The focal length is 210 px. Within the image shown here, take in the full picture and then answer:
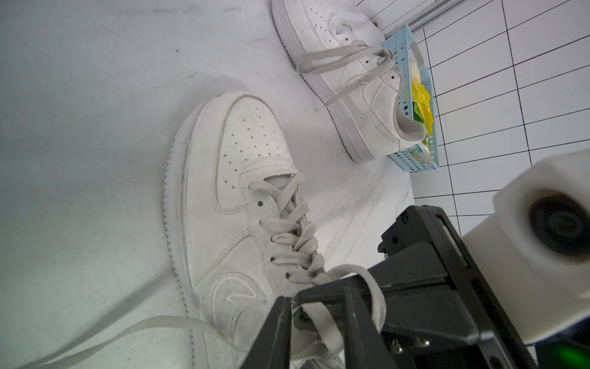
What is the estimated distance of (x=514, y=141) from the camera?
0.493 m

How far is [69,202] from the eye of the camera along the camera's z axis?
0.126 meters

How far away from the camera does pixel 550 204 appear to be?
66 mm

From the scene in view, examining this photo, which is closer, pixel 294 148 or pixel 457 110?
pixel 294 148

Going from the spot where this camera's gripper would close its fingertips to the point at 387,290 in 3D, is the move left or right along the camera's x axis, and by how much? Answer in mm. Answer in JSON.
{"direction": "right", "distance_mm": 41}

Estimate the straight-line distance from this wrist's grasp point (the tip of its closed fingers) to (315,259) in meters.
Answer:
0.046

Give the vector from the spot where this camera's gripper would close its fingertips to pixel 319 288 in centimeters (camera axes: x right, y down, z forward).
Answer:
(0.7, -0.2, 0.9)

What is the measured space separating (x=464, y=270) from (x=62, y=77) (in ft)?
0.857

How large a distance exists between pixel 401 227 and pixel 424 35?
0.673 m

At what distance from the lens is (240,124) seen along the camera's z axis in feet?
0.533

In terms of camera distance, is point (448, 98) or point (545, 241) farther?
point (448, 98)

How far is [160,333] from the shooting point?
15.1 cm

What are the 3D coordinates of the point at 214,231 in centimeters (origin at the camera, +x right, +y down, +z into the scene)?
(-6.2, 2.9, 14.1)

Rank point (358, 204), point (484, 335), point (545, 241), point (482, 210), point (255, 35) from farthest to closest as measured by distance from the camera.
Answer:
point (482, 210)
point (358, 204)
point (255, 35)
point (484, 335)
point (545, 241)

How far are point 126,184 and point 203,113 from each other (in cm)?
7.2

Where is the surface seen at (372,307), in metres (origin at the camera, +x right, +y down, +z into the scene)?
(0.031, 0.053, 0.096)

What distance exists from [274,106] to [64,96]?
0.175 m

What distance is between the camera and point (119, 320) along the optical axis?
0.136 metres

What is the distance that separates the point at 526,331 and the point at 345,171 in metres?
0.286

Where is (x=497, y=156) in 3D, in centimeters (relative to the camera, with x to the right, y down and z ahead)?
(47.9, -6.8, 51.6)

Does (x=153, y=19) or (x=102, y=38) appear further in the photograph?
(x=153, y=19)

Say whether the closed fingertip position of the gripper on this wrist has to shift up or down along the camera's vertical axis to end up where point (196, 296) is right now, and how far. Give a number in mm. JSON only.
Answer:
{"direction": "down", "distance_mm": 20}

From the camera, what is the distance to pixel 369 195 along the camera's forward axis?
0.420m

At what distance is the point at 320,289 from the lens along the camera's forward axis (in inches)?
4.08

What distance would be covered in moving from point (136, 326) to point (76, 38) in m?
0.181

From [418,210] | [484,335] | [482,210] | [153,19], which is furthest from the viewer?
[482,210]

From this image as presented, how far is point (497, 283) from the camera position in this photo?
10.5cm
